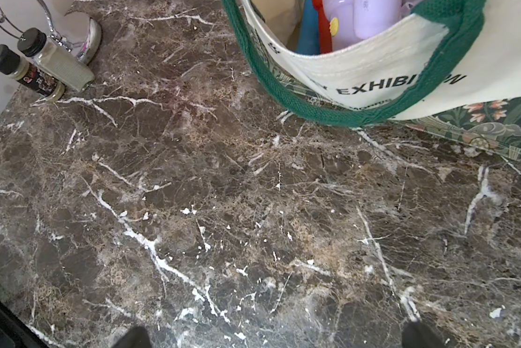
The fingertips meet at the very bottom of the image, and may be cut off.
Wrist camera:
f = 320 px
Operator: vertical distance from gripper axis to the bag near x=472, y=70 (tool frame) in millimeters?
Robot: up by 42 millimeters
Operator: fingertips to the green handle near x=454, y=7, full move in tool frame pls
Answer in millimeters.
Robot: right by 84 millimeters, up by 82 millimeters, forward by 105 millimeters
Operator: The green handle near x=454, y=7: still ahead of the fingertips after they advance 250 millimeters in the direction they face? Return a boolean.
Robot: false
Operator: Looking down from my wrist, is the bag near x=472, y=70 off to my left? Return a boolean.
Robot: false
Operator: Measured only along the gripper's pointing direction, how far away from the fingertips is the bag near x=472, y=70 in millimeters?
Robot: 162 millimeters
